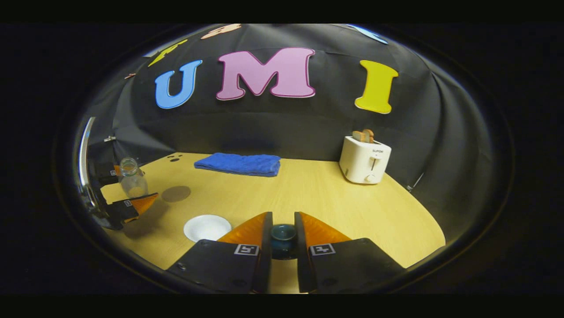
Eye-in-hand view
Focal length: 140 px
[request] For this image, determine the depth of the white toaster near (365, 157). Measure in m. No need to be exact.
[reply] 0.37 meters
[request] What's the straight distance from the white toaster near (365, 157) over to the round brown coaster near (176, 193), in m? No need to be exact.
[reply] 0.57 meters
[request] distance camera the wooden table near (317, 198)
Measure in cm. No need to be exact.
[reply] 35 centimeters
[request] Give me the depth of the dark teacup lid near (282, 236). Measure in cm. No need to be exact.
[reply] 10 centimeters
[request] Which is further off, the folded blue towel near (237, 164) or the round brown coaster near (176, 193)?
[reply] the folded blue towel
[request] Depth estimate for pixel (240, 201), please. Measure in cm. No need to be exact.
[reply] 33 centimeters
